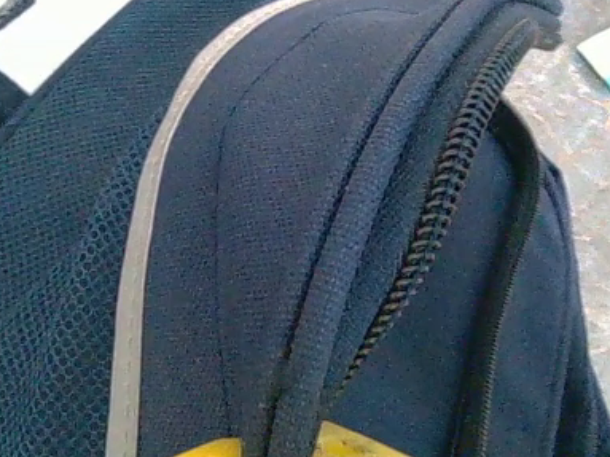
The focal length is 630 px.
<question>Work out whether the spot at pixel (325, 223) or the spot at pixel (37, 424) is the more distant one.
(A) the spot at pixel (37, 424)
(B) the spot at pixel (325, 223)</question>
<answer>(A)</answer>
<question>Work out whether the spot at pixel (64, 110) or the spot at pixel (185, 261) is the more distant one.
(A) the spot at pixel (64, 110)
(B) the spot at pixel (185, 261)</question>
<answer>(A)</answer>
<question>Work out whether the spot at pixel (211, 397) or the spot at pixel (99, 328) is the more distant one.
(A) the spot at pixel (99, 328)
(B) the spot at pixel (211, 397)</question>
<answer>(A)</answer>
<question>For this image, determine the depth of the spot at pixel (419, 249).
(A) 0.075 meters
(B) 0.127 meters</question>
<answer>(A)</answer>
